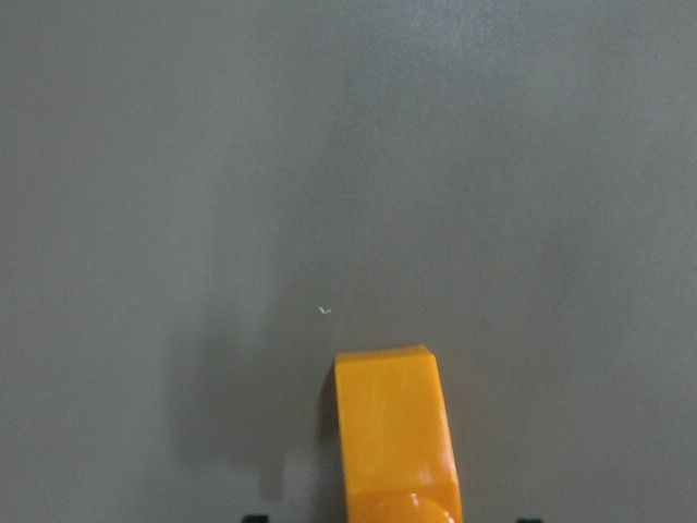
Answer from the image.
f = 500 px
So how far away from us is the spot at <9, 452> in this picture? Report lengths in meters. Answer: 0.170 m
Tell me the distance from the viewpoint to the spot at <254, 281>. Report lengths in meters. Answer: 0.174 m
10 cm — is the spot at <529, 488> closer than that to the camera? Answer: nope
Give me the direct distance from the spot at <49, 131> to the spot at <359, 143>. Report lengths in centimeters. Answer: 10.7 cm
